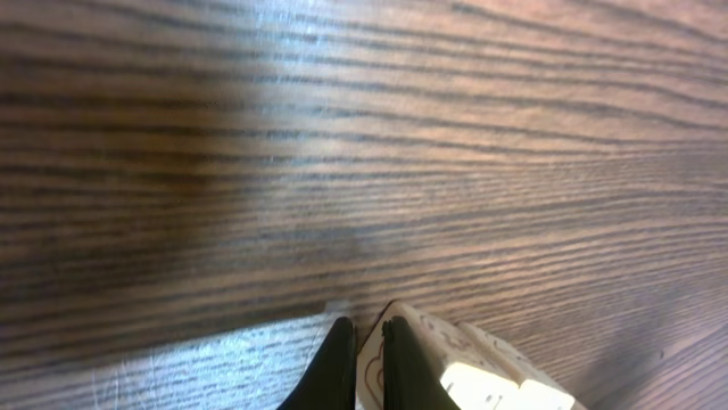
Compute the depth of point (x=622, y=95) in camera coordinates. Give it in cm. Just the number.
12.9

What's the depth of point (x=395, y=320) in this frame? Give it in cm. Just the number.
8.9

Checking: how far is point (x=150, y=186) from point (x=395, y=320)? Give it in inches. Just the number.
2.5

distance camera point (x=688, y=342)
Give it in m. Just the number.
0.210

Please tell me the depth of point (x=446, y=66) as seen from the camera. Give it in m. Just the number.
0.098

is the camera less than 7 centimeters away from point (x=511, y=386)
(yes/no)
No

